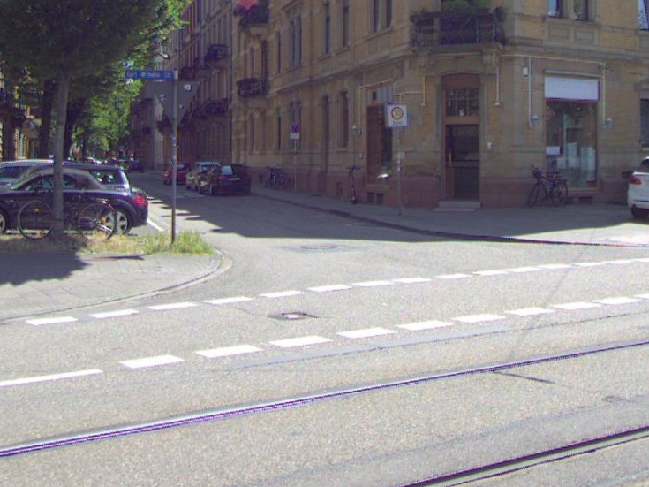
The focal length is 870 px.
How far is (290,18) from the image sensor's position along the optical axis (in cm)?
3850

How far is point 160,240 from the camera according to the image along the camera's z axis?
13.7 meters

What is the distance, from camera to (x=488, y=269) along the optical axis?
11.0 meters

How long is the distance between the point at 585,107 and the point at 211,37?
1298 inches

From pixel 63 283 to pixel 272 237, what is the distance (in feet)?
18.8

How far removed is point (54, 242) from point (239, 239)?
10.8 feet

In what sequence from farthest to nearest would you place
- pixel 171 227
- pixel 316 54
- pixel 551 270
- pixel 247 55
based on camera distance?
pixel 247 55 > pixel 316 54 > pixel 171 227 > pixel 551 270

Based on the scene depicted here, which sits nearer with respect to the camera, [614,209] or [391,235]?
[391,235]

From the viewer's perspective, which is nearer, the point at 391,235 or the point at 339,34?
the point at 391,235

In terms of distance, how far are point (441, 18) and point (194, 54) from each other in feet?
130

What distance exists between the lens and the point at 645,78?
3015 centimetres

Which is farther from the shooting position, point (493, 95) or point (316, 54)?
point (316, 54)

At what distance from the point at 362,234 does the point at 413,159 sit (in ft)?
36.7

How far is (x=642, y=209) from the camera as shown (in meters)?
21.5

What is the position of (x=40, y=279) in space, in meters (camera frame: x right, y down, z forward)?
(-3.25, 0.42, 9.71)

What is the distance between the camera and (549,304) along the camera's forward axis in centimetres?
849

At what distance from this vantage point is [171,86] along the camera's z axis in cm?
1412

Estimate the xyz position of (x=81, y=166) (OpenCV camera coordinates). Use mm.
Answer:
(-4235, -1266, 14721)

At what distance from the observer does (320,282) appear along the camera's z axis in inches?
378

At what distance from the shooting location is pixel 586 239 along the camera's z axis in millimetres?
15047

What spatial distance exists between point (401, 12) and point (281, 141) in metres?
15.1

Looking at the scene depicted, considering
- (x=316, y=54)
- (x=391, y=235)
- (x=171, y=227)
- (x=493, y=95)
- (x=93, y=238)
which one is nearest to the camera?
(x=93, y=238)

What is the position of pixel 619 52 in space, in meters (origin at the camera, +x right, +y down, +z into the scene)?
(9.28, -5.89, 28.78)
